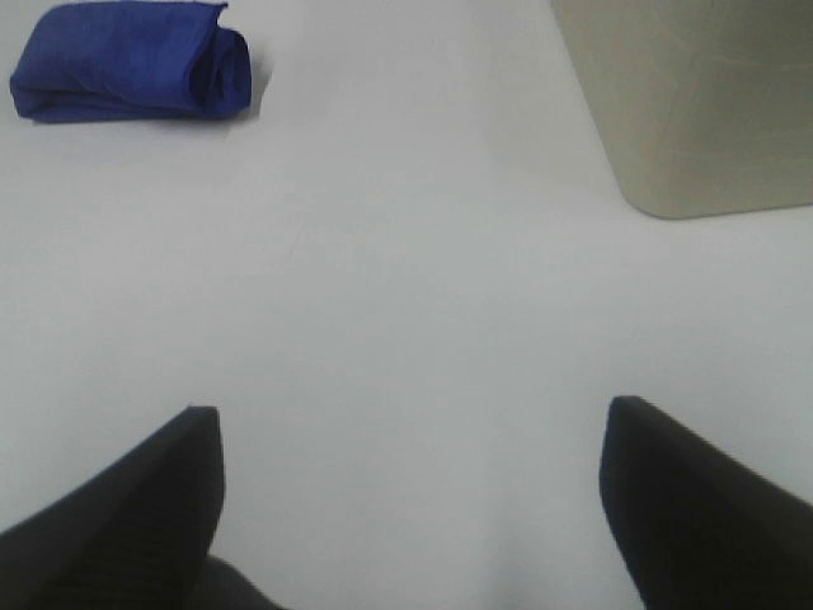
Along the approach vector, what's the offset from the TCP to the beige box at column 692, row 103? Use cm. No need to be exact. 24
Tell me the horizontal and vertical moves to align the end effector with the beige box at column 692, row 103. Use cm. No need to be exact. 15 to the right / 4 up
